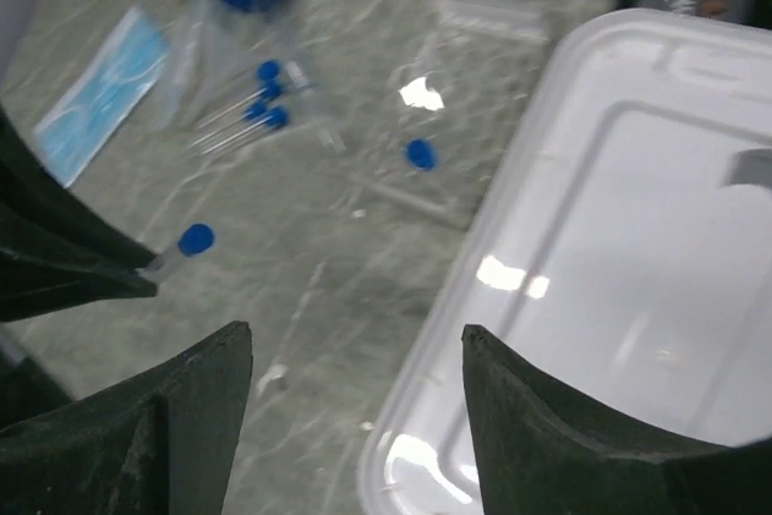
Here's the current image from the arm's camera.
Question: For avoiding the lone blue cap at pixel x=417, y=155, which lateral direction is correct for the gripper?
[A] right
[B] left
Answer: [B]

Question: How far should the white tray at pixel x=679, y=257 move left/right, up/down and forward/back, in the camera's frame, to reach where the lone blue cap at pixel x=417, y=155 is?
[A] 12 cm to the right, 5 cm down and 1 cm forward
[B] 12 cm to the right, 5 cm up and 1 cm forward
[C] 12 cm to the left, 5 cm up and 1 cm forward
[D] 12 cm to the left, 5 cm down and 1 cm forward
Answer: [C]

